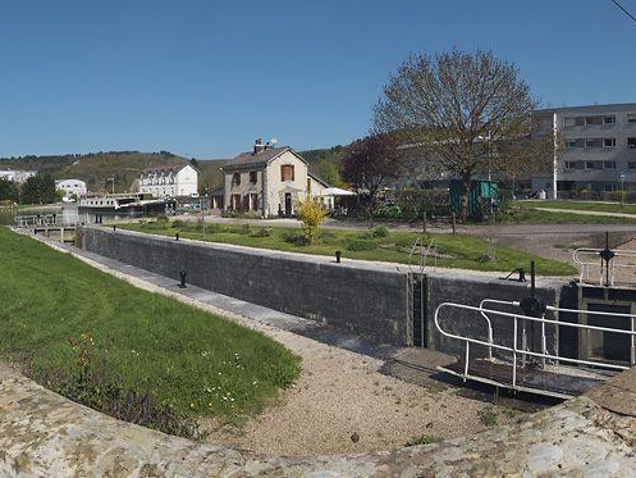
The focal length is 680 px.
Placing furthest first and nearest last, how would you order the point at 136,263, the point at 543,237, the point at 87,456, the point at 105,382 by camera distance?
the point at 136,263, the point at 543,237, the point at 105,382, the point at 87,456

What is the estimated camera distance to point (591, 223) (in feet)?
90.1

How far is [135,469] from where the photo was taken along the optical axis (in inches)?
108

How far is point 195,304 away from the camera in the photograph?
61.2 feet

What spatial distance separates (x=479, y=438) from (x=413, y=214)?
3194 cm

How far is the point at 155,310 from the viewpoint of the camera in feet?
49.4

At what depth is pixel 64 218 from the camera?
162ft

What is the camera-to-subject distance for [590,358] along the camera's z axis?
12.2m

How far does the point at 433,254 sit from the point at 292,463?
1765 cm

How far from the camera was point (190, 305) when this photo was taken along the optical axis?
1730cm

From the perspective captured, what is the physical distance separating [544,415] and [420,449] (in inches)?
18.3

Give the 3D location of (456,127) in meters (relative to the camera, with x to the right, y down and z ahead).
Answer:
(6.29, -5.11, 32.07)

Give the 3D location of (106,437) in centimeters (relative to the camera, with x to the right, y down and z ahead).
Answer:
(-94, 89, 297)

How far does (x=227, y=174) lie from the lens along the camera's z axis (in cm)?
5120

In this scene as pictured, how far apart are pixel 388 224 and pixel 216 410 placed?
24.5 m

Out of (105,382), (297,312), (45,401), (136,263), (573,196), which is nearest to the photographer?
(45,401)

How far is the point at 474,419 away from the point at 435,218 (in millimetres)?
24541

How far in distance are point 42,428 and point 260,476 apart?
47.0 inches

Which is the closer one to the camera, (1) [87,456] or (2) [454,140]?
(1) [87,456]

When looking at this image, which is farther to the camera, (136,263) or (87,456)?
(136,263)

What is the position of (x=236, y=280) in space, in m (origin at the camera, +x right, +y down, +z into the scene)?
(-2.53, 1.26, 20.85)

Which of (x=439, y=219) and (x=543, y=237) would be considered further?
(x=439, y=219)

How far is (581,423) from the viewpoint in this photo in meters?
2.48
